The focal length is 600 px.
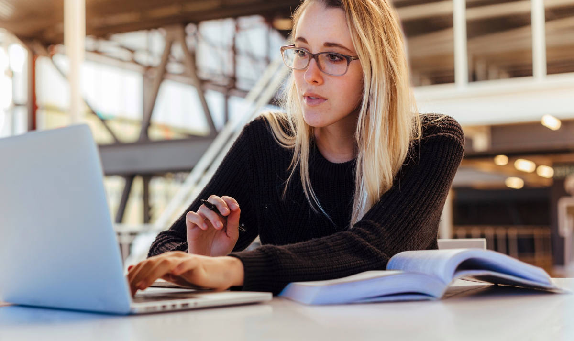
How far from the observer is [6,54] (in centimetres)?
908

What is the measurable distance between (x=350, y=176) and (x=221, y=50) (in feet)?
27.3

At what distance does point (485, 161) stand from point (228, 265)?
8802 millimetres

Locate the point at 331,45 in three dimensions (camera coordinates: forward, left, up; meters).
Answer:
(1.15, -0.09, 0.24)

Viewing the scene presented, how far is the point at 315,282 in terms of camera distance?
2.43 ft

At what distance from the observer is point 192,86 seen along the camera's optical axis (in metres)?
10.1

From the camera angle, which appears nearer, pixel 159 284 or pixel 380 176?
pixel 159 284

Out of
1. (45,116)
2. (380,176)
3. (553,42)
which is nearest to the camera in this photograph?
(380,176)

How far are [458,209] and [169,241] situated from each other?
40.3 ft

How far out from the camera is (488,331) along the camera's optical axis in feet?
1.73

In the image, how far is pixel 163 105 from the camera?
9938mm

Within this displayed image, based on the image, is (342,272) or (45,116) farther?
(45,116)

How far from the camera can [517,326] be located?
0.55m

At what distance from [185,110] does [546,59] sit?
20.4ft

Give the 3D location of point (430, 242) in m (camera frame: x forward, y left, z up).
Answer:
(1.12, -0.27, -0.13)

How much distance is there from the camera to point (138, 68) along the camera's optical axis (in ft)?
33.9

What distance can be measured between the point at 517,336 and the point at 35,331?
0.43 metres

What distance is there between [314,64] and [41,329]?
2.41 feet

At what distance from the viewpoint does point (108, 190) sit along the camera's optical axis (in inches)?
432

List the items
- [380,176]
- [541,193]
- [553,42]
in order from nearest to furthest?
[380,176], [553,42], [541,193]

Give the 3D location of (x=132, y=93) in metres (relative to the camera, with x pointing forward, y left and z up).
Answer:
(10.33, 2.67, 1.32)

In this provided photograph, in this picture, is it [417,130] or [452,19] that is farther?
[452,19]

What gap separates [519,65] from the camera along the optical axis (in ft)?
17.9
